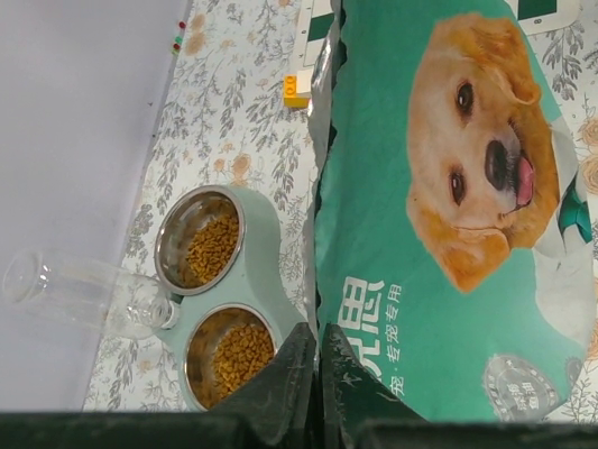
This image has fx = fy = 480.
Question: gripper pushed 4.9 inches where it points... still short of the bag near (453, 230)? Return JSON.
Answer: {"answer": false}

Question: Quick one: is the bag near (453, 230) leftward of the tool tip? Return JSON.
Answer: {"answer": false}

